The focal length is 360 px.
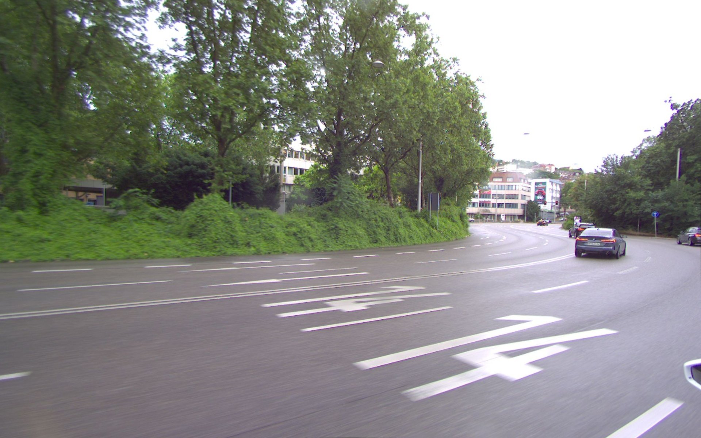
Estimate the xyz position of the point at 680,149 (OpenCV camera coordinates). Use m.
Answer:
(48.14, -10.29, 52.97)

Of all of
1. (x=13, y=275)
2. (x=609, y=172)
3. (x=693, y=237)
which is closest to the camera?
(x=13, y=275)

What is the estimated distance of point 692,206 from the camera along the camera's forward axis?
47589mm

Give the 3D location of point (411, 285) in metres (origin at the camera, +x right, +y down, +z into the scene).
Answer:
(1.37, 1.45, 8.46)

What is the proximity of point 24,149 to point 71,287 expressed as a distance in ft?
43.5

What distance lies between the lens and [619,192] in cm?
5251

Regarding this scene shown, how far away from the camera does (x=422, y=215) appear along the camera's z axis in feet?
112

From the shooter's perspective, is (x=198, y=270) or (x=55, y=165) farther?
(x=55, y=165)

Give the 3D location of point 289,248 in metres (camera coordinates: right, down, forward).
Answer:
(-3.51, 1.41, 19.76)

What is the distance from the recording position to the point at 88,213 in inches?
687

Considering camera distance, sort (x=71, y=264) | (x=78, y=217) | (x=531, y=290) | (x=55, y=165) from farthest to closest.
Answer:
(x=55, y=165)
(x=78, y=217)
(x=71, y=264)
(x=531, y=290)

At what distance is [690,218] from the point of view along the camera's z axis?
46975 mm

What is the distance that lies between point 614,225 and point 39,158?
6750cm

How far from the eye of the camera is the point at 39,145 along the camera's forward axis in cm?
1651

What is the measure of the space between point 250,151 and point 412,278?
52.7 m

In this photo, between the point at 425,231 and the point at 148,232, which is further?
the point at 425,231

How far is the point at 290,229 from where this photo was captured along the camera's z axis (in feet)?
67.6

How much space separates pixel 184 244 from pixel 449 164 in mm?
31677

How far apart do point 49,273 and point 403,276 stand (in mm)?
9942

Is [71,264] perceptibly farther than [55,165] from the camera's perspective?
No

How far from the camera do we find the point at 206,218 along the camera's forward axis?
17.7 metres

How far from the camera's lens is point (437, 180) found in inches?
1899

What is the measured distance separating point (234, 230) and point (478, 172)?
36073mm
